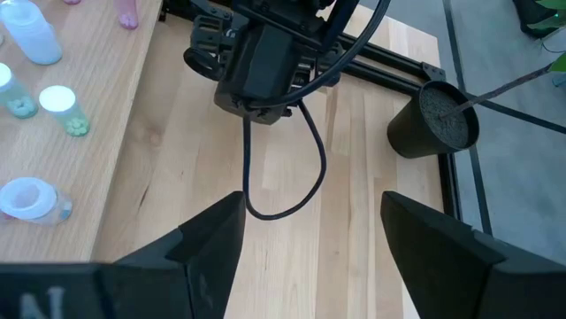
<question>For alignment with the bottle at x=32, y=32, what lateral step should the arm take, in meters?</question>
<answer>Left by 0.265 m</answer>
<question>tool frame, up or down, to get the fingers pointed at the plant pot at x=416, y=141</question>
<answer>Down</answer>
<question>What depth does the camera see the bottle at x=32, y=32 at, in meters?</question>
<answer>0.280 m</answer>
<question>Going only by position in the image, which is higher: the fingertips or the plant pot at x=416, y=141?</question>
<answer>The plant pot at x=416, y=141</answer>
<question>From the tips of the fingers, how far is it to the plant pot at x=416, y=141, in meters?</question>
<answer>0.410 m</answer>
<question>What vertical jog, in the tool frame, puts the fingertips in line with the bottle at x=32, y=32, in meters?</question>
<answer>Up by 0.076 m</answer>
